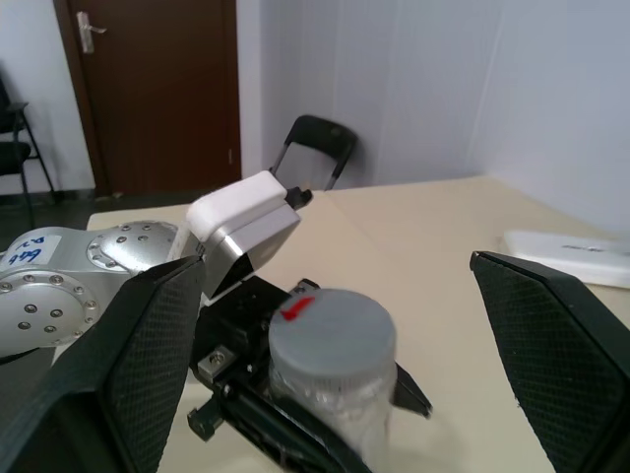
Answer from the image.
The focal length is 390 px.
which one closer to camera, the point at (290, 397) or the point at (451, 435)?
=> the point at (290, 397)
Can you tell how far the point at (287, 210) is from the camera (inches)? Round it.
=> 6 in
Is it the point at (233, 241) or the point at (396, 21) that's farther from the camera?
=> the point at (396, 21)
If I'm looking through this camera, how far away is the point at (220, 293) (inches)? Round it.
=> 7 in
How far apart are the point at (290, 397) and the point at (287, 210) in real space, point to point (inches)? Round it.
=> 3 in
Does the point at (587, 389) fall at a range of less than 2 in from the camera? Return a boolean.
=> false
